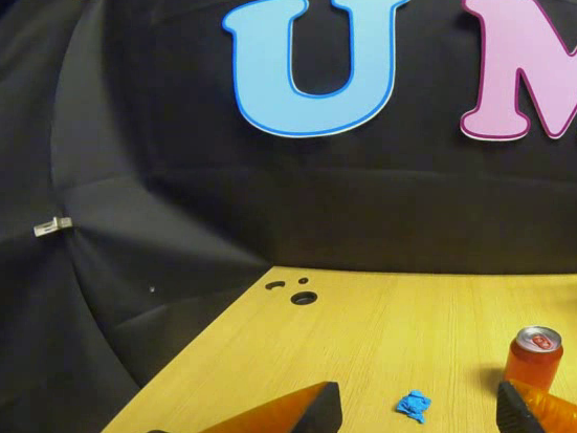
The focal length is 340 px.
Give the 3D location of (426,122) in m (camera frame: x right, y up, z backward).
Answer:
(0.215, 0.182, -0.500)

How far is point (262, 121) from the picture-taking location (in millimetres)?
599

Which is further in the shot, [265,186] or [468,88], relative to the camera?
[265,186]

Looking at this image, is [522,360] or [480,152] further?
[480,152]

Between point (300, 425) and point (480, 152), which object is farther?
point (480, 152)

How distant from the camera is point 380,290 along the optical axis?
0.62 metres

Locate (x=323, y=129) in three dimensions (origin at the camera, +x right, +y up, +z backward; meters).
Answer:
(0.052, 0.170, -0.565)

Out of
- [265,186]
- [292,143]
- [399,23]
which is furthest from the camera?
[265,186]

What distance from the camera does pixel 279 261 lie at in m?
0.76

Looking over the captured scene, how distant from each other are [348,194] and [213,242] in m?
0.34

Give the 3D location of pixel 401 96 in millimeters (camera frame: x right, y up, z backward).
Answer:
(169, 227, -499)

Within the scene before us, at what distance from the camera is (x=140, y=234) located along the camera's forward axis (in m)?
0.72

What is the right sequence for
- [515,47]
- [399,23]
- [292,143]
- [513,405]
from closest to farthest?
[513,405] → [515,47] → [399,23] → [292,143]

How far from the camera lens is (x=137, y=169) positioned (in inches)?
28.21

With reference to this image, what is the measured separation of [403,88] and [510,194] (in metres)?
0.28

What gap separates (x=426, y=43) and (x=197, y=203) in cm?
57.4

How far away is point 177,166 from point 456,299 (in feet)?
2.13

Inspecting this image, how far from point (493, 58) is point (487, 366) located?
21.20 inches

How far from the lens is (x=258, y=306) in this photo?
638 millimetres

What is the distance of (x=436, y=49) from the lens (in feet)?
1.46

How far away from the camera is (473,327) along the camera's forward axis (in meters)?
0.45

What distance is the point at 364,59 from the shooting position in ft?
1.61

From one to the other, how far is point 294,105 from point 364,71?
13.6cm
